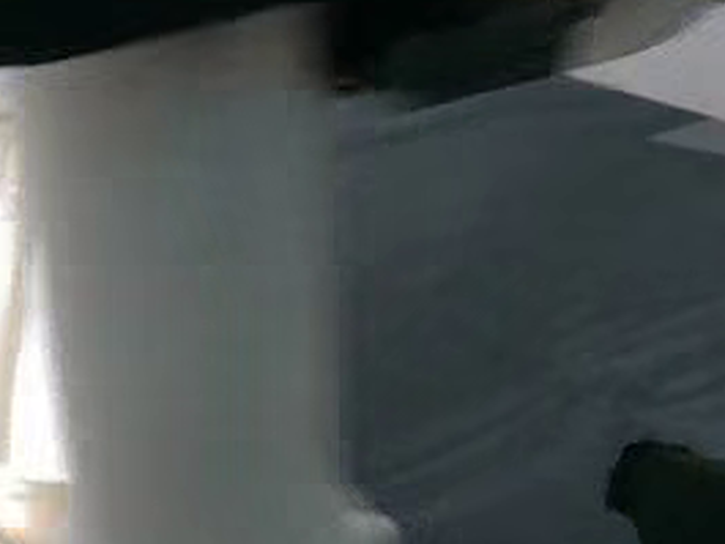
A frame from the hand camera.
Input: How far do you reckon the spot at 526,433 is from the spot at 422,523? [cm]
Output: 4.4 cm.
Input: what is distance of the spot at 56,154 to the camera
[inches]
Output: 4.6 in.
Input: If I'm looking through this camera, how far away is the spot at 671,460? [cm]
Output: 10.2 cm.
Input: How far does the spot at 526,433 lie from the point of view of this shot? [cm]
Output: 26.4 cm.
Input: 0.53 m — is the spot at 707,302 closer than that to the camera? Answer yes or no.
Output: Yes.
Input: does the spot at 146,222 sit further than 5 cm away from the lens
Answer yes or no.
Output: Yes.
